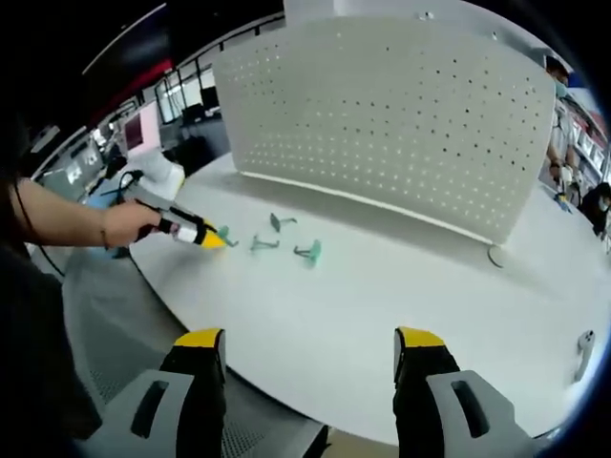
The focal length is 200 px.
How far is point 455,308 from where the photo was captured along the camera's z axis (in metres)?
0.223

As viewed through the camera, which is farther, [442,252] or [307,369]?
[442,252]

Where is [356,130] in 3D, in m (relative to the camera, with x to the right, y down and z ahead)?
(0.084, -0.189, 0.318)

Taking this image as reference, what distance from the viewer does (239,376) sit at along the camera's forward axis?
193mm

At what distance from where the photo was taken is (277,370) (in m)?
0.198

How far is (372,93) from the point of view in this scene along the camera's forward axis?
255 millimetres

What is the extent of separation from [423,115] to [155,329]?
1.815 ft

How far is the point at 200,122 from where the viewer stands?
207.5 cm

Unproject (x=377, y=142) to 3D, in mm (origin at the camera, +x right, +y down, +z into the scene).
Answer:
(120, -164, 313)

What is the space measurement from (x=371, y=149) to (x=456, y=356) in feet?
1.169

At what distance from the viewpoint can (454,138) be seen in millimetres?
230

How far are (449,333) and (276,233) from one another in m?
0.328

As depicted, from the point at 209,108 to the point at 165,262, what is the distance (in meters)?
2.938

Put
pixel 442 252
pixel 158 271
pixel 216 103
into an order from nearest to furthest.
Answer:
pixel 442 252, pixel 158 271, pixel 216 103

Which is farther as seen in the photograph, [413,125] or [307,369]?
[413,125]

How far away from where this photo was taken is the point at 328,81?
0.273 metres

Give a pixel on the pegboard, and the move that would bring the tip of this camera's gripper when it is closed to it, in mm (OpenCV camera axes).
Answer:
(401, 114), offset (136, -249, 128)

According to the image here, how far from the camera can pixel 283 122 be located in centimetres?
37.9
